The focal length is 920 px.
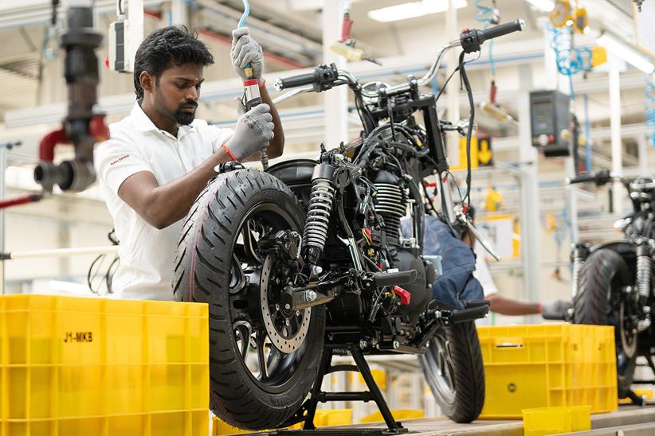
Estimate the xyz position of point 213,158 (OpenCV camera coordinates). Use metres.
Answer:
(-0.33, -0.17, 2.70)

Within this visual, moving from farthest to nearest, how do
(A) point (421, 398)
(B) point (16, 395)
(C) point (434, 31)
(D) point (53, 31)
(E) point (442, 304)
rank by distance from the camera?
(C) point (434, 31) > (A) point (421, 398) > (E) point (442, 304) > (B) point (16, 395) > (D) point (53, 31)

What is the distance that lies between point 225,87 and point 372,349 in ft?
16.5

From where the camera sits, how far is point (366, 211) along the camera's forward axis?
2891mm

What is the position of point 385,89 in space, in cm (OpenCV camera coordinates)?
(22, -49, 351)

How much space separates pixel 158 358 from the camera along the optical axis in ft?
6.96

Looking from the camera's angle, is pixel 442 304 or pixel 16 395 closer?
pixel 16 395

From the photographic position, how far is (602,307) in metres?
5.02

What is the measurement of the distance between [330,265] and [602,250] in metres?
2.86

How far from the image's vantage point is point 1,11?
6.27 m

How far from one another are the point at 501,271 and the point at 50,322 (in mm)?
8384

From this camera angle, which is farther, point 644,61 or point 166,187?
point 644,61

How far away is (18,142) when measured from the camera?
19.5 ft

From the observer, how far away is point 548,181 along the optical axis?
14688 millimetres

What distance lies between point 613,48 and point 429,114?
421 cm

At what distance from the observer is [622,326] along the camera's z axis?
17.0 feet

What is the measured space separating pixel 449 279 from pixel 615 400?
1.67 m

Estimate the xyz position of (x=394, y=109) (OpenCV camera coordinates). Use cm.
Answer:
(25, -41, 349)

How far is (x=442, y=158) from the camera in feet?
11.7

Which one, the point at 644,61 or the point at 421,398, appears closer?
the point at 644,61

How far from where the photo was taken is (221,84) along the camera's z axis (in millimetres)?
7820

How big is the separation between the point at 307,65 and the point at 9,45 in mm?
4043

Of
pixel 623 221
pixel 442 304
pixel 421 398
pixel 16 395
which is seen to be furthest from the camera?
pixel 421 398
